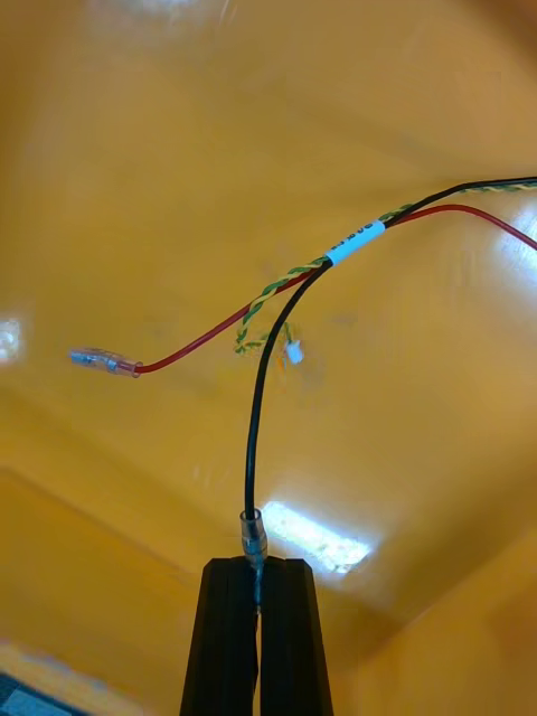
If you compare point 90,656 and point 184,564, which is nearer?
point 90,656

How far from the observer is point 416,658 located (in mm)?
223

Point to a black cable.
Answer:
(254, 426)

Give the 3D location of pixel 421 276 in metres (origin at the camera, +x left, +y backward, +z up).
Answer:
(-0.062, -0.167, 0.031)

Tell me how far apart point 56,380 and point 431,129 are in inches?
6.97

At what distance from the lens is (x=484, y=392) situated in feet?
0.602

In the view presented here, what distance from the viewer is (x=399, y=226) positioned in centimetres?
16.1

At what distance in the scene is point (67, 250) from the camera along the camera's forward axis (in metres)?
0.171

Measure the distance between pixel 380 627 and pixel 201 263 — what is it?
21.6 centimetres

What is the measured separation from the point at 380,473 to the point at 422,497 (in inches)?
0.96

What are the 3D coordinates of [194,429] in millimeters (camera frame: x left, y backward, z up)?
(29, -198, -32)

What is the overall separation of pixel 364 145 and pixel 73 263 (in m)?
0.117

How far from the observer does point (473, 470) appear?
19.8 cm

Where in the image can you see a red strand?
(190, 346)

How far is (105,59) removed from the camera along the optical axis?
0.480 ft

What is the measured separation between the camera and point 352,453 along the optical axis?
0.650ft

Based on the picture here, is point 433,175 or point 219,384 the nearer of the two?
point 433,175

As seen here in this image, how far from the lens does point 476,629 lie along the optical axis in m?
0.209
